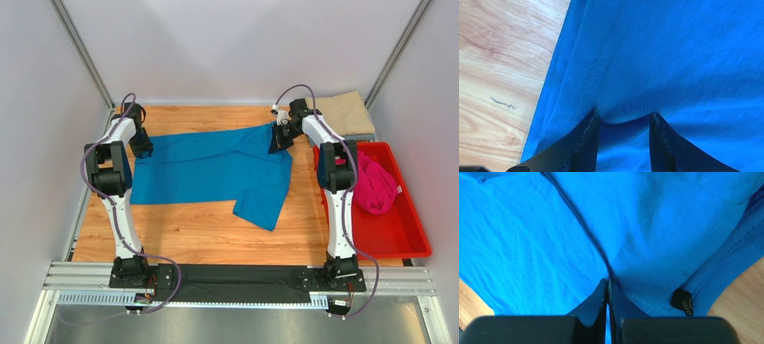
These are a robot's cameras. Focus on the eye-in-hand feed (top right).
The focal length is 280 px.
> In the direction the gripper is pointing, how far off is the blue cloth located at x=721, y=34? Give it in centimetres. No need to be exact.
approximately 2 cm
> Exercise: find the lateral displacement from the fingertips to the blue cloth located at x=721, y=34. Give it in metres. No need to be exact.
0.04 m to the right
